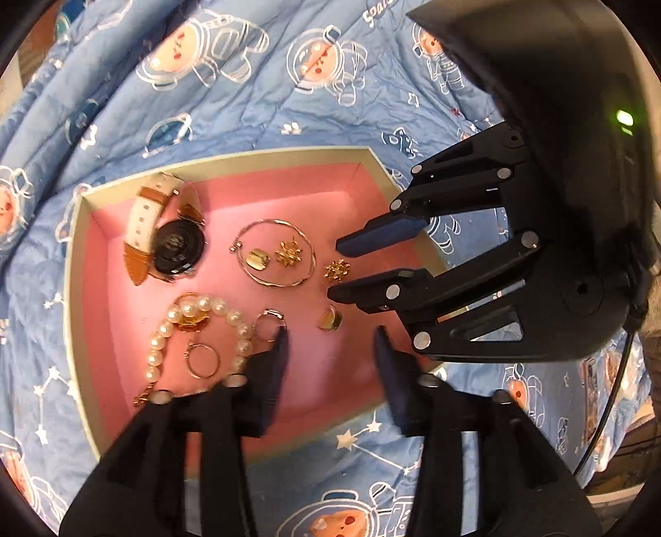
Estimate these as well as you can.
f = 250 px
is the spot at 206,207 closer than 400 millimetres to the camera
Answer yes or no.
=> Yes
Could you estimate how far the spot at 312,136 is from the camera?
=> Around 228 millimetres
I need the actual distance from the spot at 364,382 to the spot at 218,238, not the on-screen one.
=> Around 130 millimetres
